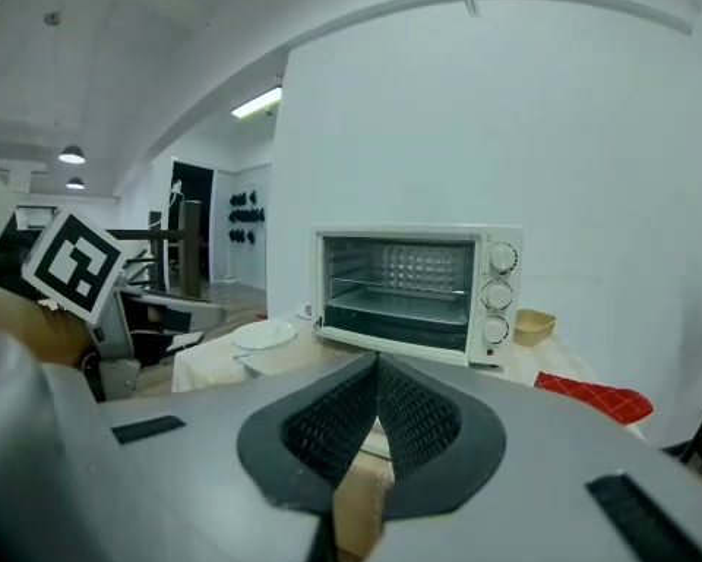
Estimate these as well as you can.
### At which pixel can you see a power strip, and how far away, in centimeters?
This photo doesn't show any power strip.

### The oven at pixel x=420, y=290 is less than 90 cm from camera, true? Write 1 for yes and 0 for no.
1

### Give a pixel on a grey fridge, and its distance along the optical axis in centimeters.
I don't see the grey fridge anywhere in the frame.

